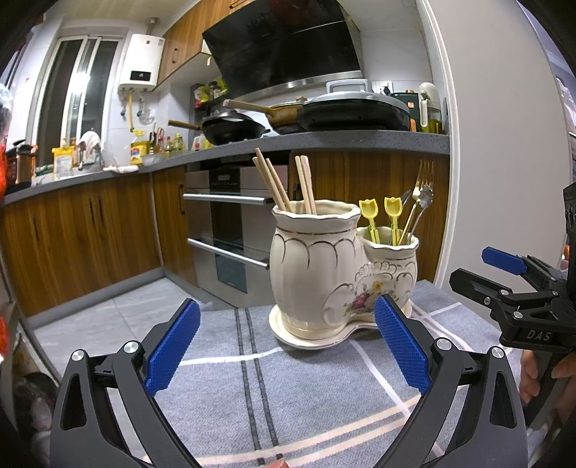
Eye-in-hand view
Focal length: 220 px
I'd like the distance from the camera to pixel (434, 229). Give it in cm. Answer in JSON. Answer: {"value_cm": 43.0}
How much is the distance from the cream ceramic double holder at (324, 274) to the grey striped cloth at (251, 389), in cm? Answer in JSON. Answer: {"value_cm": 12.9}
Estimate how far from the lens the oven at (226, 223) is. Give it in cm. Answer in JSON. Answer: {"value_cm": 83.7}
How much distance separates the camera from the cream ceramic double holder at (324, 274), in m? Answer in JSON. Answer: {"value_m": 0.183}
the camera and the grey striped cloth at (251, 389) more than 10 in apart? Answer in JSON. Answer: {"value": false}
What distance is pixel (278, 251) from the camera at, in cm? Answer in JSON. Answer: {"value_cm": 20.1}
